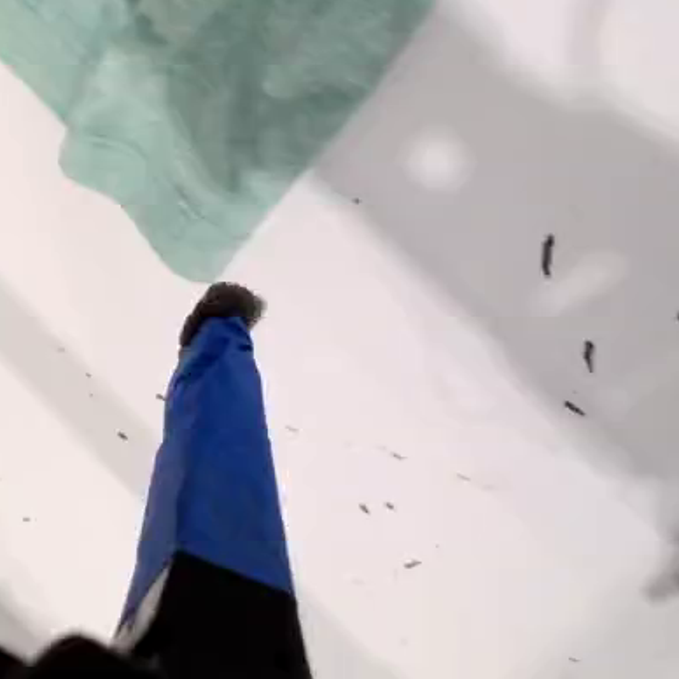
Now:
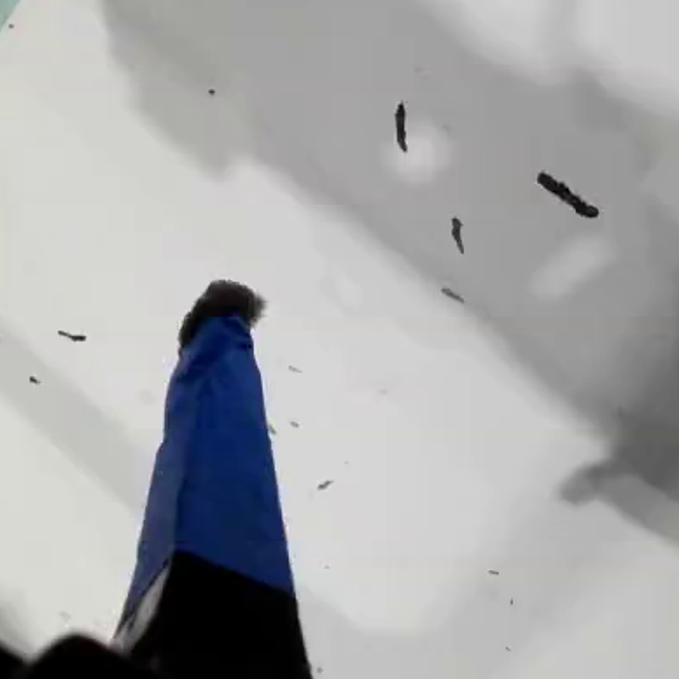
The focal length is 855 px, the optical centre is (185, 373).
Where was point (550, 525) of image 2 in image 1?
[636, 623]
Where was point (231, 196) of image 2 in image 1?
[363, 297]
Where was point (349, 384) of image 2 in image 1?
[453, 476]
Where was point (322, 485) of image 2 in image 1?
[409, 564]
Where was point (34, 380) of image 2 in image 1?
[122, 436]
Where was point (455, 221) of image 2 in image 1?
[588, 344]
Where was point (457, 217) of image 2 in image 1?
[591, 341]
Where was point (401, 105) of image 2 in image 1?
[550, 237]
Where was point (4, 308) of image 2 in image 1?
[106, 372]
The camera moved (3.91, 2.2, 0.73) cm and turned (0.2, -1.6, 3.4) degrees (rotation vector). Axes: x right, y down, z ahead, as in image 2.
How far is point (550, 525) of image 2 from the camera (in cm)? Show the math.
Same point in image 1: (636, 623)
Lens distortion: small
With the camera's turn undone = (636, 623) rotated by (-0.2, 1.6, -3.4) degrees = (682, 602)
Shift in x = 682 - 550 = 132 px
Pixels from centre = 682 - 185 = 497 px
Depth = (focal length * move right - pixels from centre * move ahead) / shift = (855 * 3.91 - 497 * 0.73) / 132 = (3343.05 - 362.81) / 132 = 2980.24 / 132 = 22.6 cm
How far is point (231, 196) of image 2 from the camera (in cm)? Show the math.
Same point in image 1: (363, 297)
Lens distortion: small
With the camera's turn undone = (363, 297) rotated by (-0.2, 1.6, -3.4) degrees = (383, 288)
Shift in x = 383 - 231 = 152 px
Pixels from centre = 383 - 185 = 198 px
Depth = (focal length * move right - pixels from centre * move ahead) / shift = (855 * 3.91 - 198 * 0.73) / 152 = (3343.05 - 144.54) / 152 = 3198.51 / 152 = 21.0 cm
